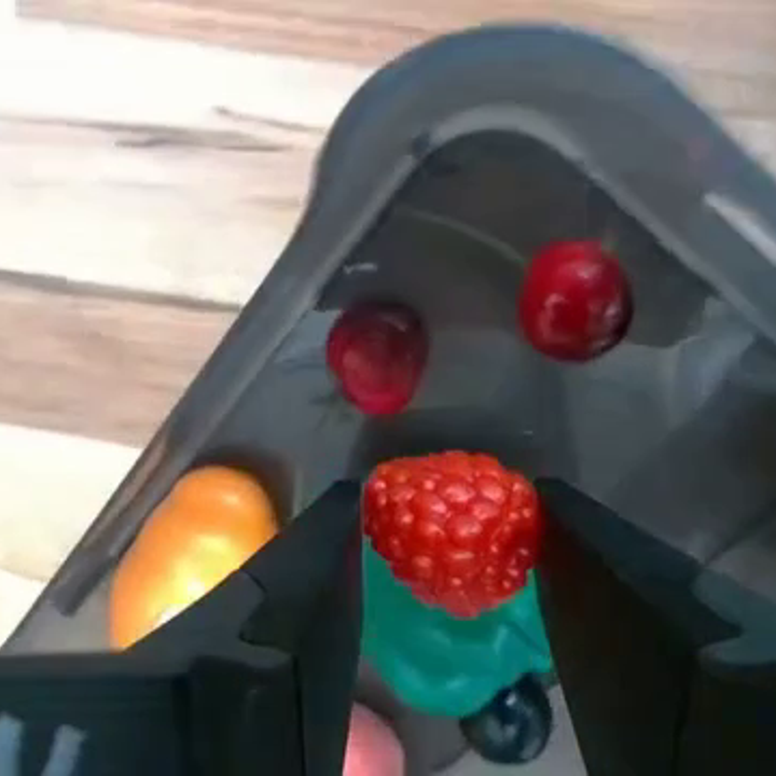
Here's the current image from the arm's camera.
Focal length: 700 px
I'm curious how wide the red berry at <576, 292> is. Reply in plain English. About 0.8 in.
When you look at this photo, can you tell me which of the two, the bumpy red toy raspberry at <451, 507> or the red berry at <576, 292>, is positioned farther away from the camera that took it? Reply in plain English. The red berry, I'd say.
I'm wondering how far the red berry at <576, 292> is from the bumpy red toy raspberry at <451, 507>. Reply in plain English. I get 2.3 in.
